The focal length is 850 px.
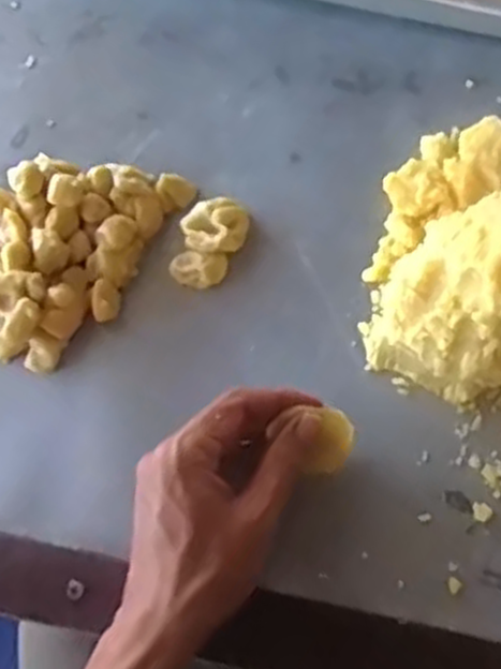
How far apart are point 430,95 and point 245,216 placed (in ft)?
0.50

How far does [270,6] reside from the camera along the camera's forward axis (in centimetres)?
59.1

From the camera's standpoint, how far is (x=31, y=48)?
0.61 meters

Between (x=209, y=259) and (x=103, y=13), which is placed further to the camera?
(x=103, y=13)

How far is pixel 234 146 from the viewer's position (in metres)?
0.56

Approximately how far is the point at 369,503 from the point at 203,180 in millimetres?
230

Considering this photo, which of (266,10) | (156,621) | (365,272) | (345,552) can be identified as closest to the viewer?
(156,621)

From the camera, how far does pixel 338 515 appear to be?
0.47 meters

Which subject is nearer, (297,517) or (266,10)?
(297,517)

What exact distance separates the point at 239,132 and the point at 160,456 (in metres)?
0.24

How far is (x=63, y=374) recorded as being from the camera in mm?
525

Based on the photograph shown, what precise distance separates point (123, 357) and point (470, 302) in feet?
0.71

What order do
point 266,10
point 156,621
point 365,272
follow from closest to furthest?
point 156,621 → point 365,272 → point 266,10

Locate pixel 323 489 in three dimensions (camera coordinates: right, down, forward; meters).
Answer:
(0.040, 0.081, 0.469)

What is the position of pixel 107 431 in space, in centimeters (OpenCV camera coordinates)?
(-8.1, 5.4, 51.4)

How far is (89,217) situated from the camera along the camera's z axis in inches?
21.04

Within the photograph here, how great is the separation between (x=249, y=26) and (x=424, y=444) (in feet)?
1.04

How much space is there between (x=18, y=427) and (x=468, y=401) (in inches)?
10.20

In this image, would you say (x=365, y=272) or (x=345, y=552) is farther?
(x=365, y=272)

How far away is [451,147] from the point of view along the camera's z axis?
0.52 m

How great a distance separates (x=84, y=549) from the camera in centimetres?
48.4

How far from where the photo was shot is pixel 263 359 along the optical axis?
511 mm

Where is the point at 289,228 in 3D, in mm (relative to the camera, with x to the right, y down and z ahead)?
(25, -67, 537)
